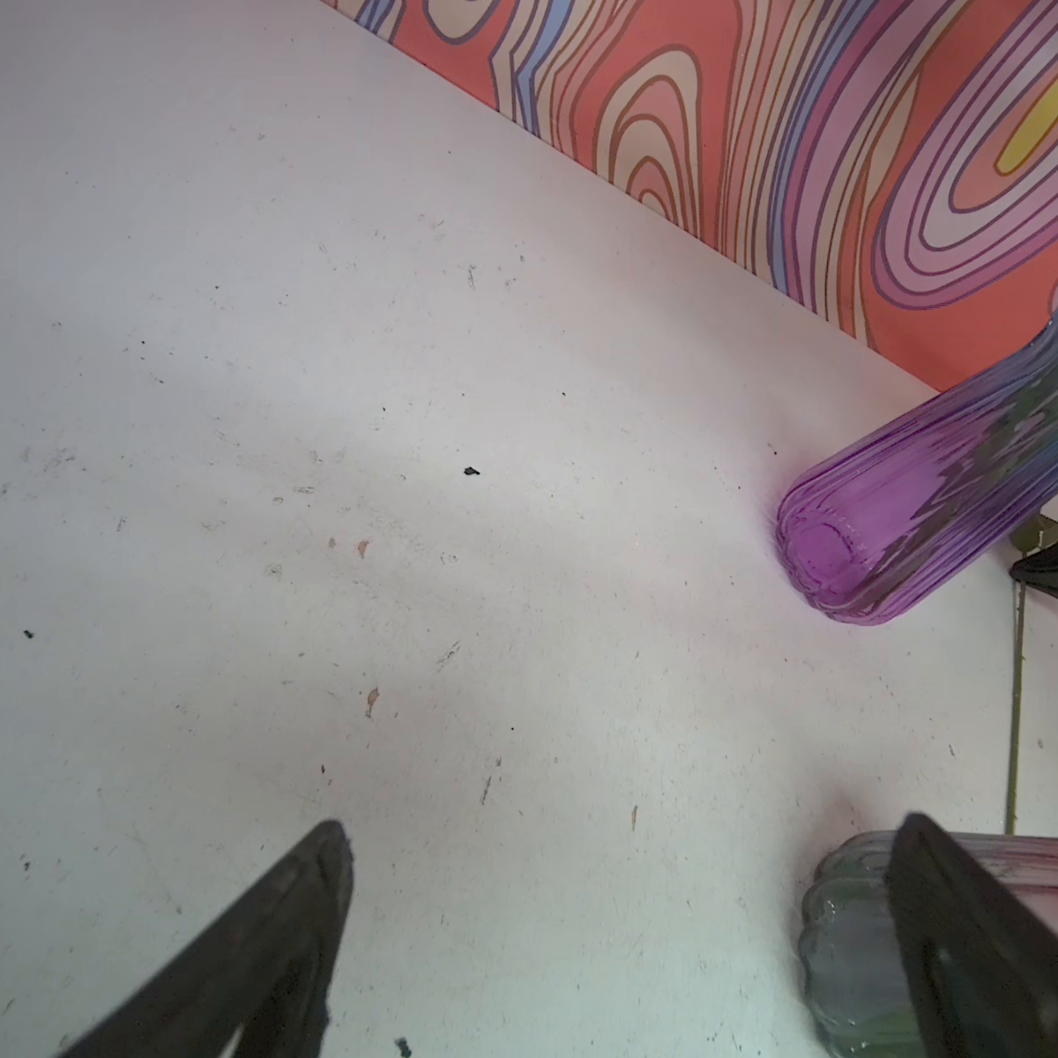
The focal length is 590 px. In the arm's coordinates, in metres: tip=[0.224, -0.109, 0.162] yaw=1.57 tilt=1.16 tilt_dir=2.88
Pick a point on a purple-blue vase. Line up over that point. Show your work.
Purple-blue vase: at (889, 516)
Going straight down, the gripper lands at: (384, 925)
Error right in the image ≈ 0.223 m
Error up in the image ≈ 0.184 m
Image right, in the arm's axes = (cos(yaw), sin(yaw)) = (cos(1.57), sin(1.57)) = (0.001, 1.000)
Image up, in the arm's axes = (-sin(yaw), cos(yaw)) = (-1.000, 0.001)
Move = error right × image right + error up × image up = 0.223 × (0.001, 1.000) + 0.184 × (-1.000, 0.001) = (-0.184, 0.223) m
New position = tip + move = (0.224, -0.109) + (-0.184, 0.223) = (0.040, 0.114) m
Distance to move = √((-0.184)² + 0.223²) = 0.289 m
Lined up to begin with (within 0.02 m)? 0.289 ≥ 0.02, so no
